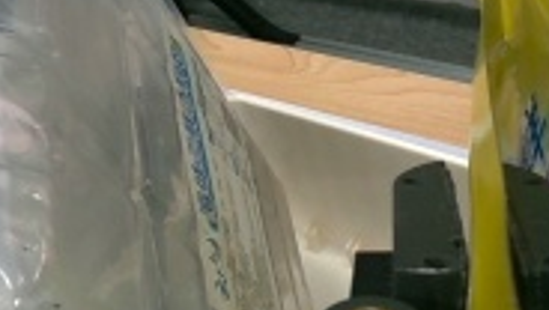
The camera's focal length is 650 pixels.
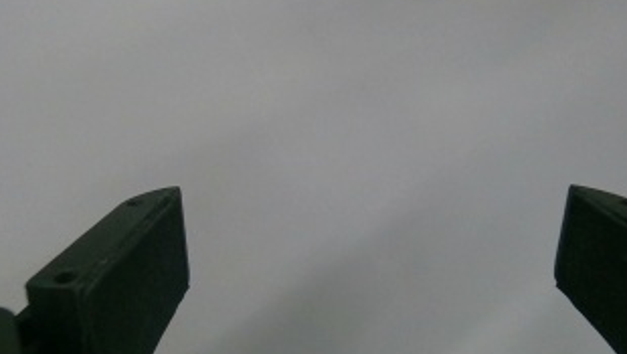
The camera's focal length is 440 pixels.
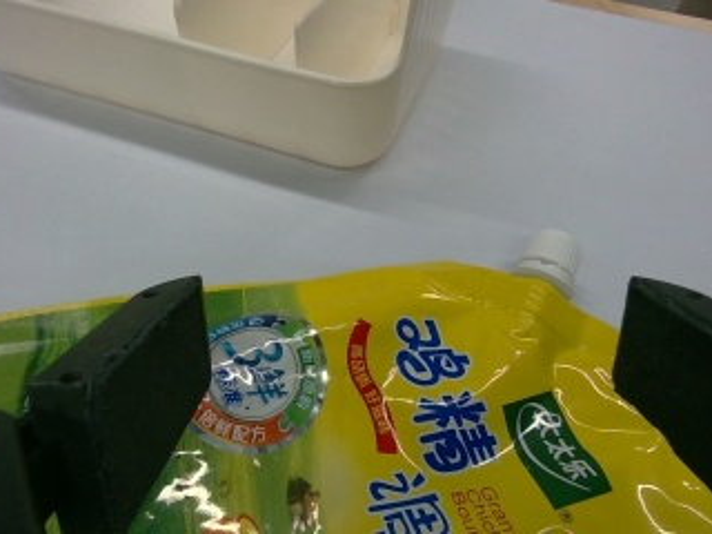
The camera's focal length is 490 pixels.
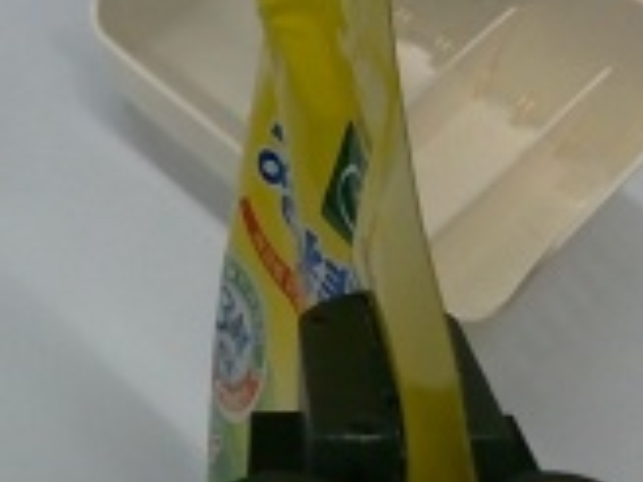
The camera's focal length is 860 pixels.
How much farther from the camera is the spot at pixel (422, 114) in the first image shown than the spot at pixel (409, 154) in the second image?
22.6 centimetres
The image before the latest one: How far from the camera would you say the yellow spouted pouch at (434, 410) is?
13.9 centimetres
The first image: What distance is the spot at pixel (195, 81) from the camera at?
19.8 centimetres
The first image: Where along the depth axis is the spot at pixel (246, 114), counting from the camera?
29.3 centimetres
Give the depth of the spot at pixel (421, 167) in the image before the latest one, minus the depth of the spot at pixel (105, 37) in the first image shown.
6.5 centimetres
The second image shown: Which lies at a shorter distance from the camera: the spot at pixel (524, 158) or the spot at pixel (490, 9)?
The spot at pixel (524, 158)
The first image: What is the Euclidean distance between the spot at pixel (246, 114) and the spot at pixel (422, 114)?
15.5 centimetres
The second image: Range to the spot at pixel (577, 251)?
9.0 centimetres
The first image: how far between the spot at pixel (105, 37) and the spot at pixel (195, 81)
4.8 centimetres
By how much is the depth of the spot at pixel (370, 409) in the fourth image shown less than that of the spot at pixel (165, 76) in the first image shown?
9.0 centimetres
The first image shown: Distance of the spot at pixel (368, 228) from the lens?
29.7 centimetres
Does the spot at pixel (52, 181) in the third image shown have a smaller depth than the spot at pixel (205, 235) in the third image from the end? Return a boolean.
False
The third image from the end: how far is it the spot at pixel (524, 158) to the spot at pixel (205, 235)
13.2 centimetres
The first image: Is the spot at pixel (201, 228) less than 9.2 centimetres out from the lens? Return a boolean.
False
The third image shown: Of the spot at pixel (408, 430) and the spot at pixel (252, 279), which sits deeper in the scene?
The spot at pixel (252, 279)
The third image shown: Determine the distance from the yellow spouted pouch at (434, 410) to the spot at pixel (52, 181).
18.0 centimetres
